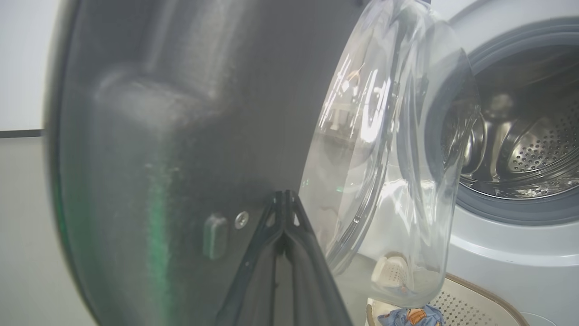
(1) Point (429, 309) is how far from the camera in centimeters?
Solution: 42.5 cm.
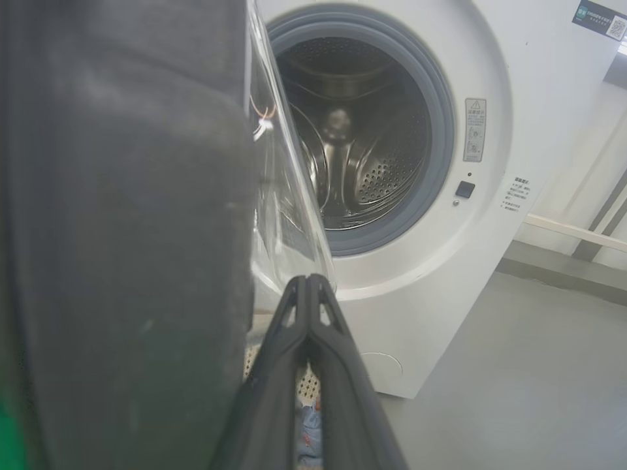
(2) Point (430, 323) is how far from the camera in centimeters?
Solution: 53.5 cm.
